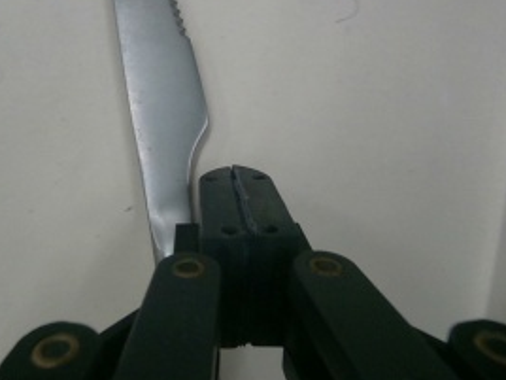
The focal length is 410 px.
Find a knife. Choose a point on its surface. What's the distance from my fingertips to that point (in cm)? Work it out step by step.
Where the fingertips would meet: at (233, 199), depth ≈ 11.4 cm
Knife: at (161, 70), depth ≈ 12.1 cm
Forward = object depth - fingertip depth = 12.1 - 11.4 = 0.7 cm
Right of the fingertips ≈ -2.0 cm
Down from the fingertips ≈ -3.7 cm
Distance = √(forward² + right² + down²) = √(0.7² + (-2.0)² + (-3.7)²) = 4.3 cm
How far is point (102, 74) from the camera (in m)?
0.12
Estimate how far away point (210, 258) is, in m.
0.07
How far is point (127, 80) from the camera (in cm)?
12.0
